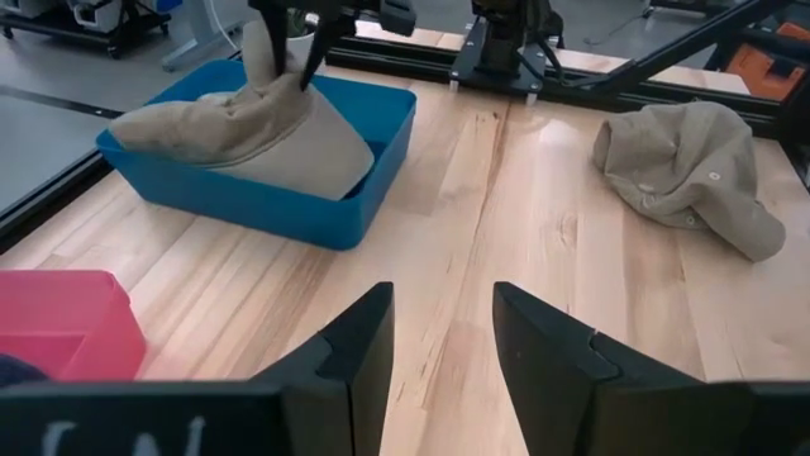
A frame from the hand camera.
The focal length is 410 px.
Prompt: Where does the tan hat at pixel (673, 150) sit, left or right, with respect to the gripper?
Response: Right.

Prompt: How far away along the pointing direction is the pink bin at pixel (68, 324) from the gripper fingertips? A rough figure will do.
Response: 0.15 meters.

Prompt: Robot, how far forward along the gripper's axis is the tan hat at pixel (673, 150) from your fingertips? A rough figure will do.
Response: 0.32 meters.

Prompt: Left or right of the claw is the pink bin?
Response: Left.

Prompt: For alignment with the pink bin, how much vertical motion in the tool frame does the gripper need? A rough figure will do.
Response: 0.11 meters down.

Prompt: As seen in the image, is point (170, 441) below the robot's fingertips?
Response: Yes.

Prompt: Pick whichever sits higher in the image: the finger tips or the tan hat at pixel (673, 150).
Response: The tan hat at pixel (673, 150).

